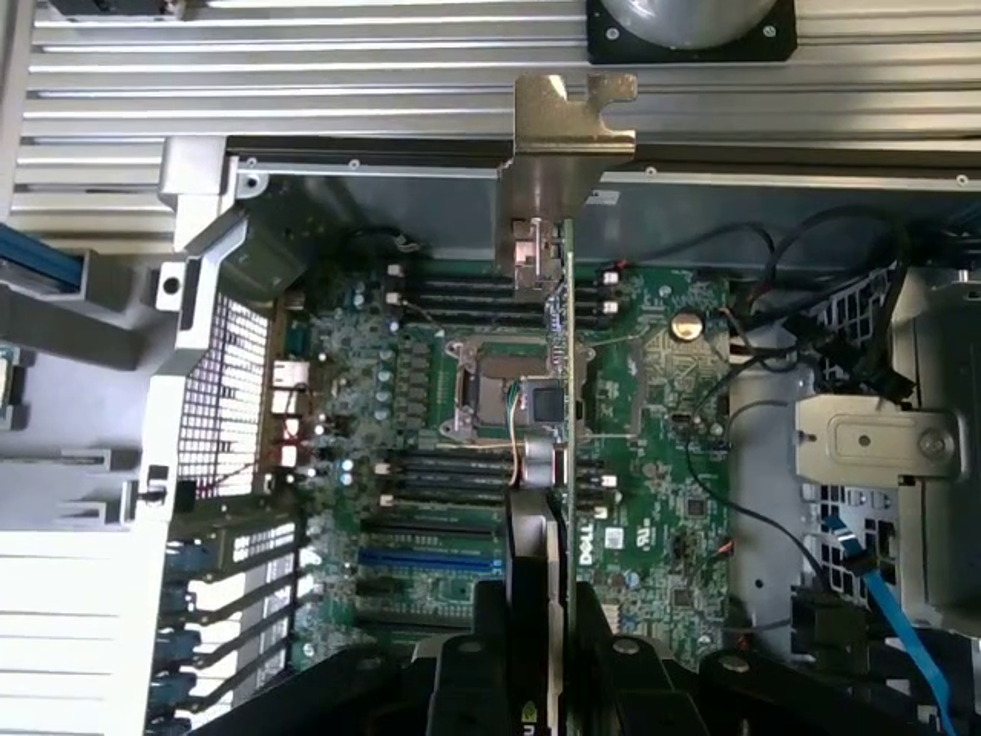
> Find the distance between the blue bracket located at (25,252) and the metal bracket located at (856,440).
50.1 centimetres
> How long is the metal bracket located at (856,440) please?
8.2 centimetres
> Wider than 7.4 centimetres? I mean the metal bracket located at (856,440).
no
